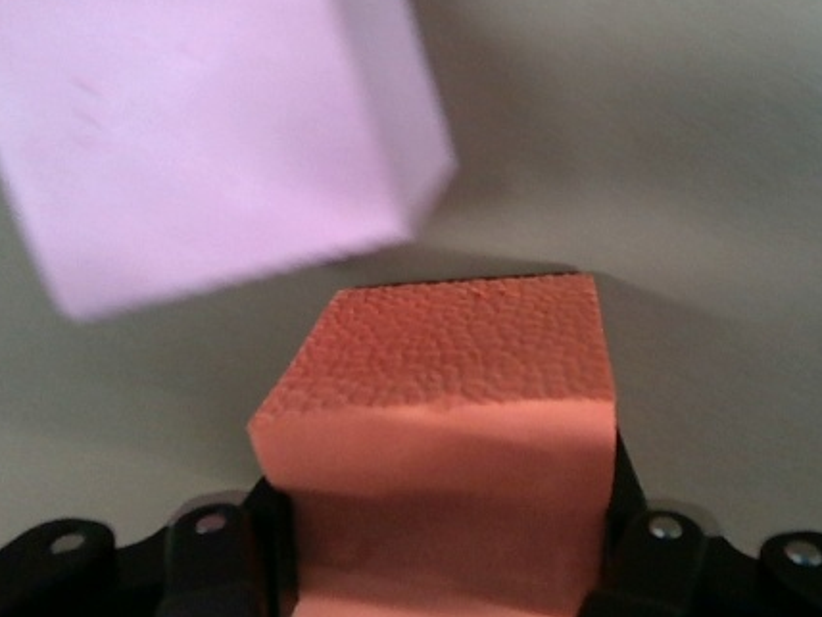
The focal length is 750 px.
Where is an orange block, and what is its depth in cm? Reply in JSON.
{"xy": [435, 431], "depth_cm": 11.8}
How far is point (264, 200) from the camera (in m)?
0.113
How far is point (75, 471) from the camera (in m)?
0.197
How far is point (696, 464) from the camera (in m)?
0.187
